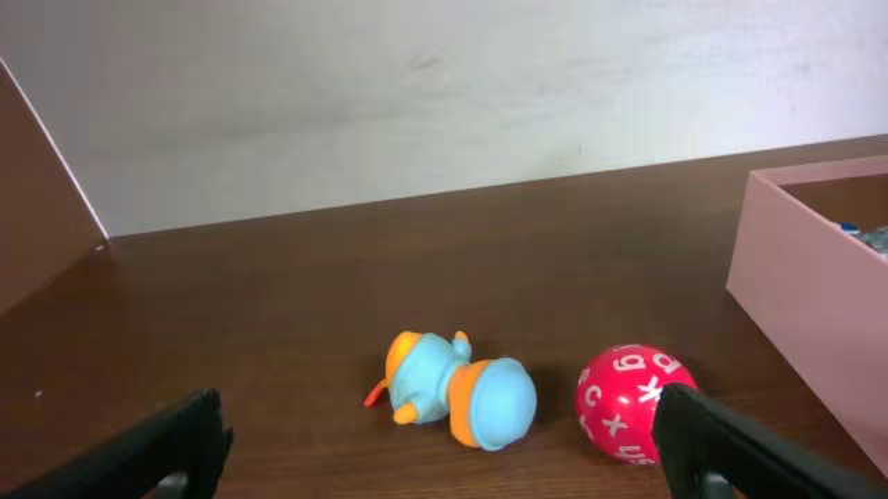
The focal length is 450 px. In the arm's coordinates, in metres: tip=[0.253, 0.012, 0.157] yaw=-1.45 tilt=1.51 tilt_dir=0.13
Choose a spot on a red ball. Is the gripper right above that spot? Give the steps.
Red ball: pixel (625, 379)
Spot straight below the gripper: below the picture
Error right in the picture ~ 0.078 m
Error up in the picture ~ 0.103 m
Picture right, in the arm's axes = (cos(yaw), sin(yaw)) = (cos(-1.45), sin(-1.45)) = (0.121, -0.993)
Picture up, in the arm's axes = (-sin(yaw), cos(yaw)) = (0.993, 0.121)
Move = error right * picture right + error up * picture up = 0.078 * (0.121, -0.993) + 0.103 * (0.993, 0.121) = (0.112, -0.065) m
Goal = tip + move = (0.253, 0.012) + (0.112, -0.065) = (0.365, -0.053) m
Length of the move = sqrt(0.112**2 + (-0.065)**2) = 0.129 m
Lined up (within 0.02 m)? 0.129 >= 0.02, so no
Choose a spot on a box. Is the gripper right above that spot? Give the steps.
Box: pixel (809, 276)
Spot straight below the gripper: below the picture
Error right in the picture ~ 0.196 m
Error up in the picture ~ 0.149 m
Picture right, in the arm's axes = (cos(yaw), sin(yaw)) = (cos(-1.45), sin(-1.45)) = (0.121, -0.993)
Picture up, in the arm's axes = (-sin(yaw), cos(yaw)) = (0.993, 0.121)
Move = error right * picture right + error up * picture up = 0.196 * (0.121, -0.993) + 0.149 * (0.993, 0.121) = (0.172, -0.177) m
Goal = tip + move = (0.253, 0.012) + (0.172, -0.177) = (0.425, -0.165) m
Length of the move = sqrt(0.172**2 + (-0.177)**2) = 0.247 m
Lined up (within 0.02 m)? 0.247 >= 0.02, so no
